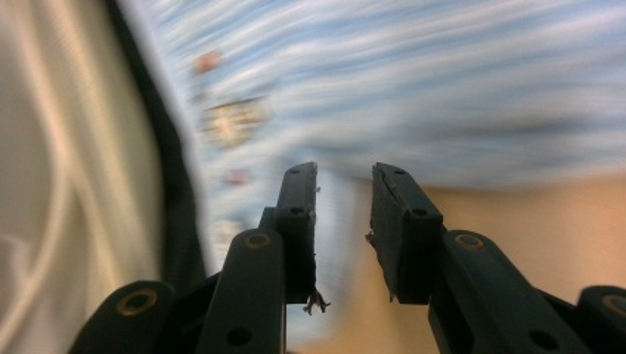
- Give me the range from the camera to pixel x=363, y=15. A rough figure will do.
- About 16 cm
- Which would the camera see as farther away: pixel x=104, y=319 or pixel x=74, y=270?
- Pixel x=74, y=270
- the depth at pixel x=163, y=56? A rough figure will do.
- About 18 cm
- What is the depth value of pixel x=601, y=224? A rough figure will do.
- About 15 cm
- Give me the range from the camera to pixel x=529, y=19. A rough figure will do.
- About 15 cm
